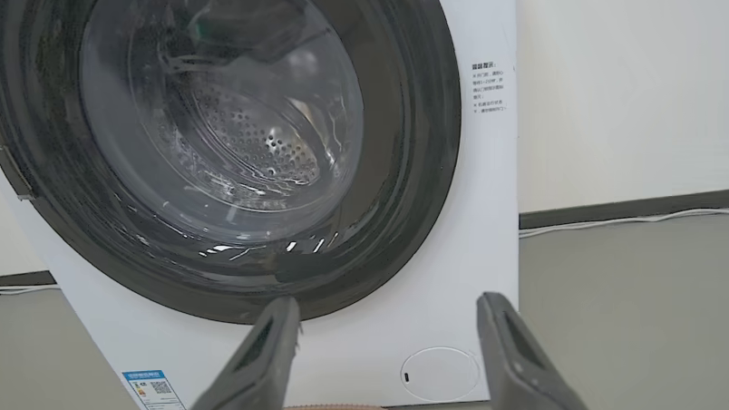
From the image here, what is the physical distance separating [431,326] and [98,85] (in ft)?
1.526

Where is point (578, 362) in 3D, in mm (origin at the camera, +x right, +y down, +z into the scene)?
(328, 241, 658)

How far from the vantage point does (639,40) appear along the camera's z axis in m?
0.768

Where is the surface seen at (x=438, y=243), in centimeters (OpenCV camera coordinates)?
(8.2, 4.4, 49.4)

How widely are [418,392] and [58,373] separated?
30.71 inches

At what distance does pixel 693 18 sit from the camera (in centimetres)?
74.2

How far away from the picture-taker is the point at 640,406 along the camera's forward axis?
57.3 cm

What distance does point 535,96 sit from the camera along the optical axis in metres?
0.833

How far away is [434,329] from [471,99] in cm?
28.9

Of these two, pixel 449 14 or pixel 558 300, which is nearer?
pixel 449 14

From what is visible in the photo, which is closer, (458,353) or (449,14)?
(449,14)

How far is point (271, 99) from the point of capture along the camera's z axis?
487 millimetres

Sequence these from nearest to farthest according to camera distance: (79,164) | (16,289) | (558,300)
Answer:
1. (79,164)
2. (558,300)
3. (16,289)

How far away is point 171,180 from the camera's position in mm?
541

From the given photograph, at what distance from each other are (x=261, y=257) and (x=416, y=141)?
0.760 ft

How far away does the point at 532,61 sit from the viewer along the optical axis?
803 millimetres

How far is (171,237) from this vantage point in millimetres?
540

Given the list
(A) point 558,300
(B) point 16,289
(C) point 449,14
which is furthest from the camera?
(B) point 16,289

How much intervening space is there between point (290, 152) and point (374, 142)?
0.112 meters

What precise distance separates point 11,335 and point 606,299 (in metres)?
1.348

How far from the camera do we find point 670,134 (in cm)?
83.9

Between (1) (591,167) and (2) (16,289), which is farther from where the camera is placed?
(2) (16,289)

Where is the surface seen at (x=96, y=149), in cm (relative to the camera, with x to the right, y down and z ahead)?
(-30.0, -6.2, 51.2)
